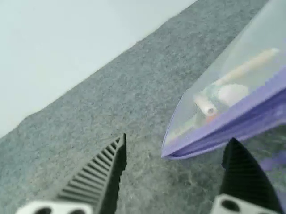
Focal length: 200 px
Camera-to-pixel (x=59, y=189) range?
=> 3.3 inches
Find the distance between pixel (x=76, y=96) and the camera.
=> 18.1 inches
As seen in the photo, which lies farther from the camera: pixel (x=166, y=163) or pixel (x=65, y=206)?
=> pixel (x=166, y=163)
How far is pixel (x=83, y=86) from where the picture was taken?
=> 18.8 inches
